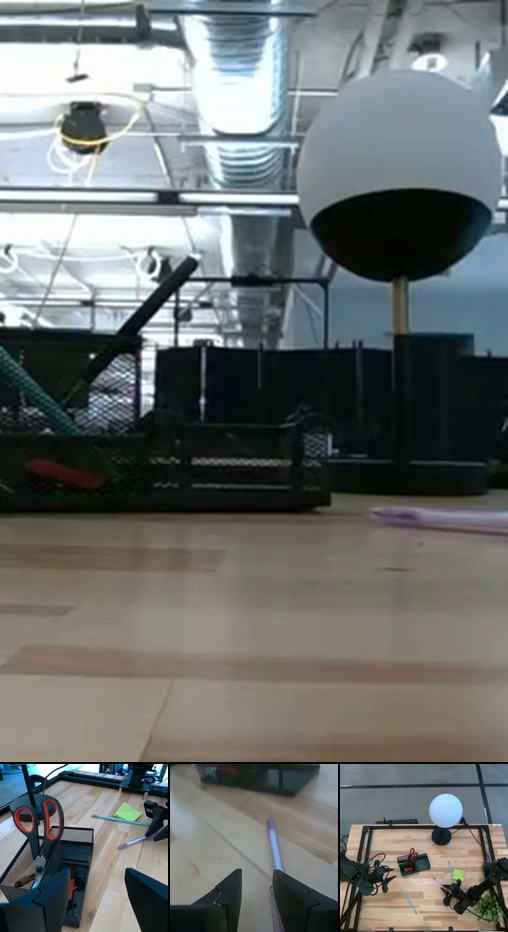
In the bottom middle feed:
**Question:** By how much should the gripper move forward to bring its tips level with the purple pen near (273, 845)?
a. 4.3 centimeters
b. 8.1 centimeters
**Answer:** a

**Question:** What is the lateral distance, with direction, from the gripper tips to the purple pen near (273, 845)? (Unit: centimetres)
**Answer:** 1.8 centimeters to the right

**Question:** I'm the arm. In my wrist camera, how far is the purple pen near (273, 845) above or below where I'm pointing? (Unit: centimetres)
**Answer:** 0.7 centimeters up

